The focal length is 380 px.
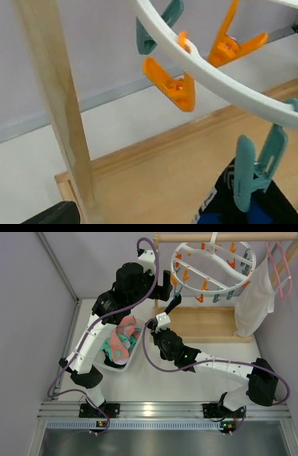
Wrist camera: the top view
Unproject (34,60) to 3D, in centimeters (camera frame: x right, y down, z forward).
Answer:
(-5.8, -2.6, 20.5)

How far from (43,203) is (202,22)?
0.432 metres

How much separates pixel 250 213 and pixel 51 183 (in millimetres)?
466

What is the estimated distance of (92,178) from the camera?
0.337 m

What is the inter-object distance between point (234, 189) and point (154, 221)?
1.259ft

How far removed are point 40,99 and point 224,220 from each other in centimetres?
51.6

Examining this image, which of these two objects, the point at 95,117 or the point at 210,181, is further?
the point at 95,117

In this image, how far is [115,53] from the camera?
697mm

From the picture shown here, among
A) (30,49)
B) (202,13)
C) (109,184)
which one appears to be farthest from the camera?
(202,13)

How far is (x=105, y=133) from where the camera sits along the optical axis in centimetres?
70.1

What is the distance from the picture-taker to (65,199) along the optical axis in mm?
576

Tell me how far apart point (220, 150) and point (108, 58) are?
10.12 inches

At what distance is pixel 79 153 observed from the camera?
294 mm

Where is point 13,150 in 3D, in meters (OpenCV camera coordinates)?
(-0.232, 0.067, 0.677)

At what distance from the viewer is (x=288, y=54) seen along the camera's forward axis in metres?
0.827

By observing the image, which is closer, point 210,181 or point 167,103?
point 210,181

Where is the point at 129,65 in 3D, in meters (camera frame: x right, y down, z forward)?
(-0.035, -0.086, 0.738)

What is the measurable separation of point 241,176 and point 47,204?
0.460 m

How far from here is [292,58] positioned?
0.819m

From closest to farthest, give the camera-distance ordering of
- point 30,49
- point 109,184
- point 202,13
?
point 30,49 → point 109,184 → point 202,13

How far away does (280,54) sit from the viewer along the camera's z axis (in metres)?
0.826

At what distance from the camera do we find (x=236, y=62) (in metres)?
0.809
